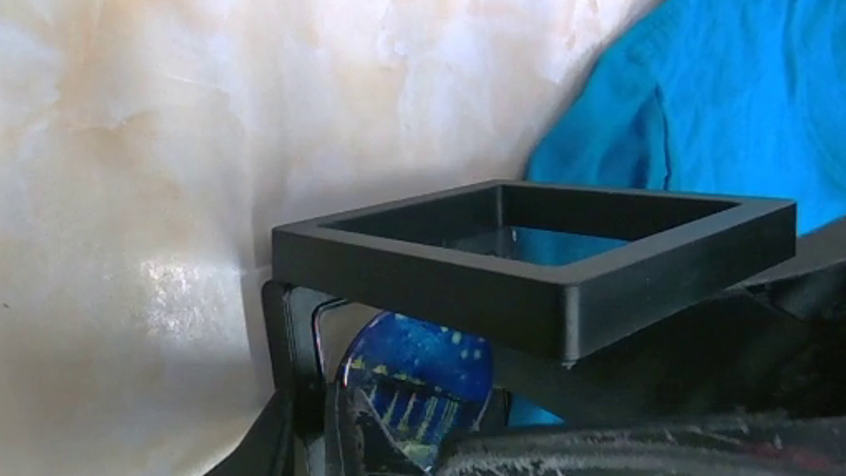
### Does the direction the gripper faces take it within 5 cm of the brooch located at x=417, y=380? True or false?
True.

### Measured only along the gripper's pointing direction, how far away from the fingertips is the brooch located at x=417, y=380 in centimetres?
0.9

